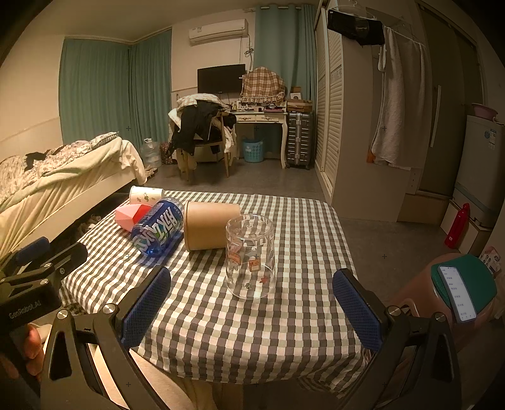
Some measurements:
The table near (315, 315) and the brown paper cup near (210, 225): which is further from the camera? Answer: Looks like the brown paper cup.
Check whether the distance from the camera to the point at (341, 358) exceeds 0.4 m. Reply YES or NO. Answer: NO.
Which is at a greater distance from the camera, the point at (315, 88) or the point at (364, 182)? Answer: The point at (315, 88), it's more distant.
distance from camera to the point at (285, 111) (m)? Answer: It's roughly 2.16 m from the lens.
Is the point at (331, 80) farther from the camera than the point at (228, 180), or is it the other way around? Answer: That would be the point at (228, 180).
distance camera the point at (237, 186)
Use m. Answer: Approximately 1.92 m.
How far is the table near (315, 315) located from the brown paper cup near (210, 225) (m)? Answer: About 0.19 m apart.
